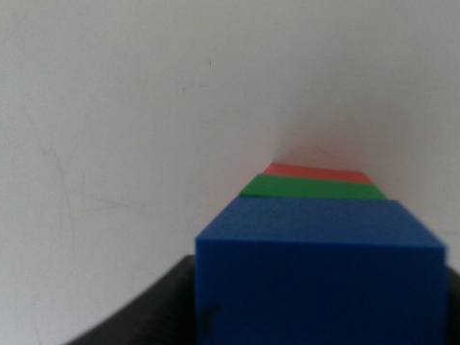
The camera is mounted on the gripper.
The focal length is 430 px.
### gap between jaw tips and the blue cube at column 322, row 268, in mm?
29 millimeters.

